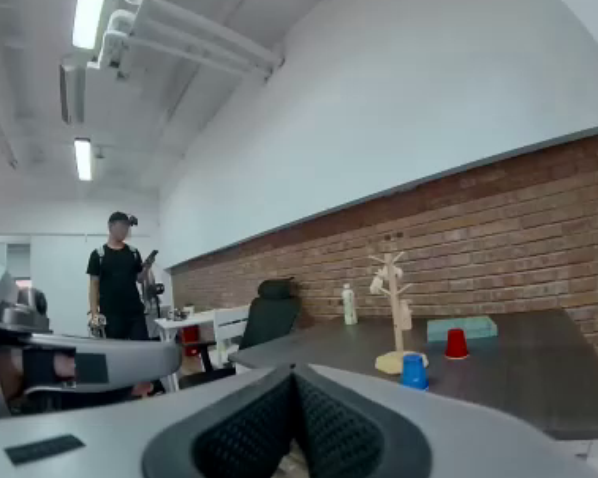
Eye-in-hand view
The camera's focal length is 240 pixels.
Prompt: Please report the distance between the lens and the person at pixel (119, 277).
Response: I'd say 167.0 cm.

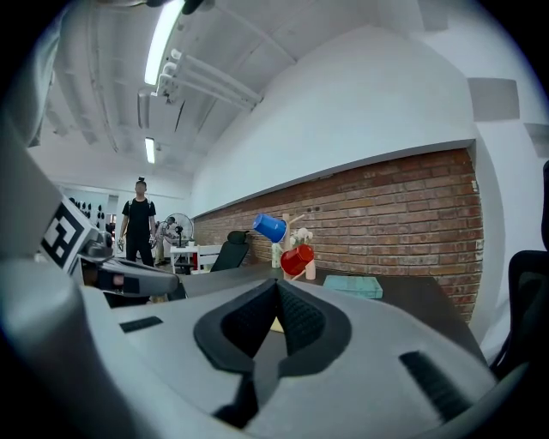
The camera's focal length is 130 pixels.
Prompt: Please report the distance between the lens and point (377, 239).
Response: I'd say 64.2 cm.

